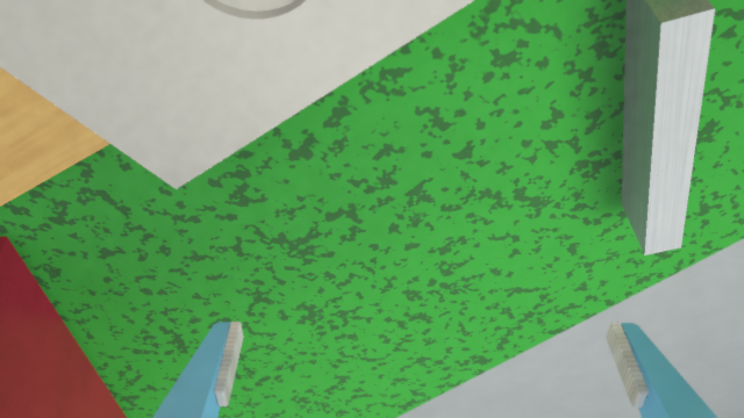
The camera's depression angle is 42 degrees.
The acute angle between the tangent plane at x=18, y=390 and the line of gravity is 0 degrees.
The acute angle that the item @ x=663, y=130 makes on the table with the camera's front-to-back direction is 12 degrees.
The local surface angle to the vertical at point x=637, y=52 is 0 degrees.
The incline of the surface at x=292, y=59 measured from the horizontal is 0 degrees.
